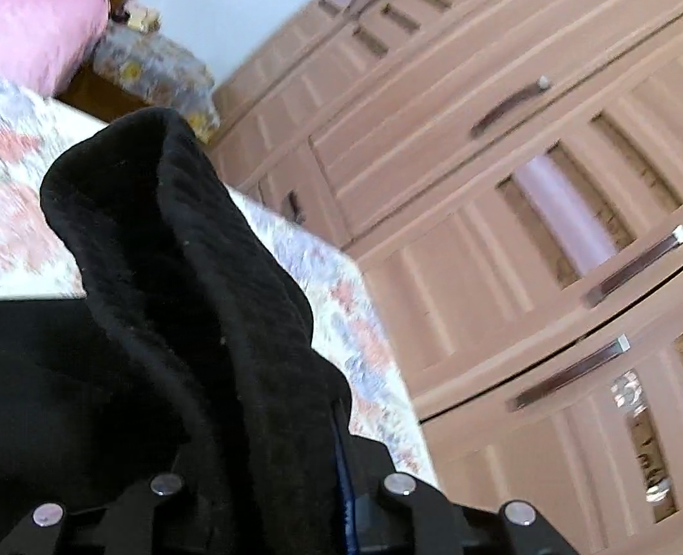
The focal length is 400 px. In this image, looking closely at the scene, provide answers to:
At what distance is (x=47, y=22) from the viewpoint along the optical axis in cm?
58.1

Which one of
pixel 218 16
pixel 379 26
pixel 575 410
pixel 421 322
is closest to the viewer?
pixel 575 410

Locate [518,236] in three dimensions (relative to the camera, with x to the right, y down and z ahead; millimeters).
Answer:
(306, -74, 638)

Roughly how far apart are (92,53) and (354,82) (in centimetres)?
83.9

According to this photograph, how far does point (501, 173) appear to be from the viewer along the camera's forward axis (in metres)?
0.687

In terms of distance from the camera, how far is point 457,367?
2.071 feet

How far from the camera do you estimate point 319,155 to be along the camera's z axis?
1.014m

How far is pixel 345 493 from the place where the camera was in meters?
0.077

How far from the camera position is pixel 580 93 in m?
0.616

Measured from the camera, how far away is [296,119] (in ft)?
3.721

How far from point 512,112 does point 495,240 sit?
282mm

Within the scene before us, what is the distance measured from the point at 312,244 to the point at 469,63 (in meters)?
0.579

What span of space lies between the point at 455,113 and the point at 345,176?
0.303m

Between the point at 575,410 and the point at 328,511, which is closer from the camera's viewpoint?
the point at 328,511

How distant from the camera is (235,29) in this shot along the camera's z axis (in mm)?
1424

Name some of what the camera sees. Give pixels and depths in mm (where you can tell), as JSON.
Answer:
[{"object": "black pants", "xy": [172, 352]}, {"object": "wardrobe", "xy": [577, 197], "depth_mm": 584}]

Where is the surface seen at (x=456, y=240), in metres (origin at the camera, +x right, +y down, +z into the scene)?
(0.212, -0.070, 0.708)

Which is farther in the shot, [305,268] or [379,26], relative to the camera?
[379,26]
